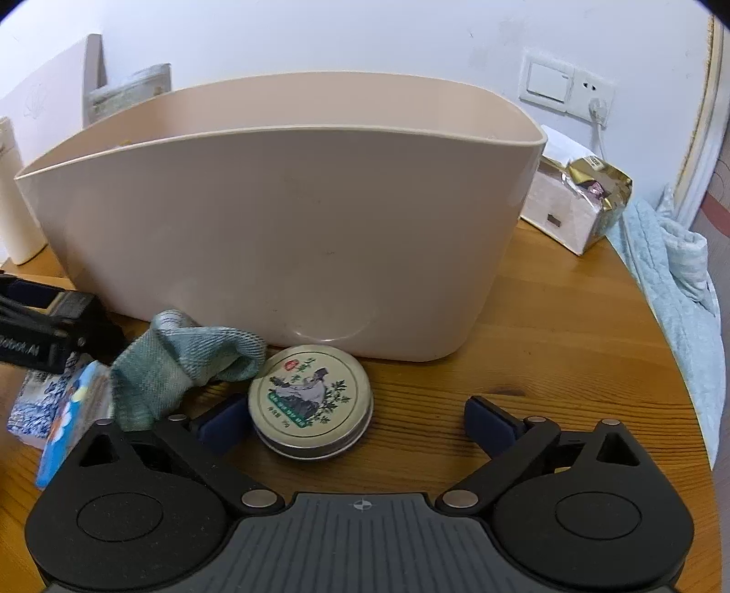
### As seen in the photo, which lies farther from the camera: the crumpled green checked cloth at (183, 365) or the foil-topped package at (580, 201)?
The foil-topped package, it's more distant.

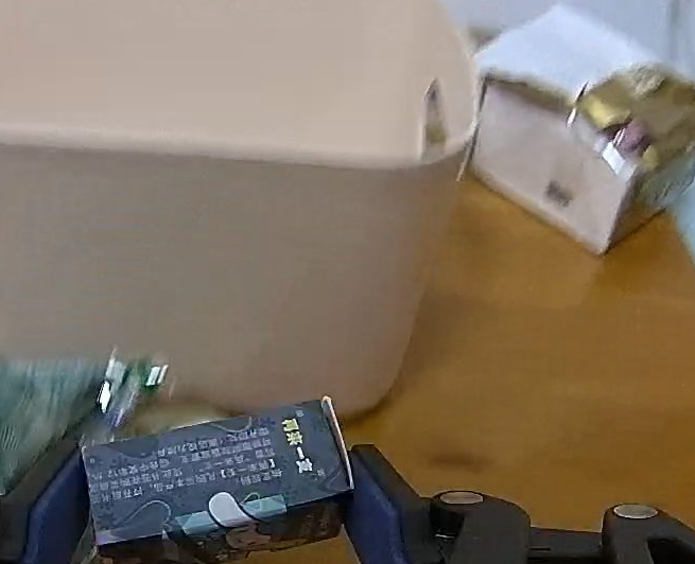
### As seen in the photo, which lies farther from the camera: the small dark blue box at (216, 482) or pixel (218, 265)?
Pixel (218, 265), it's more distant.

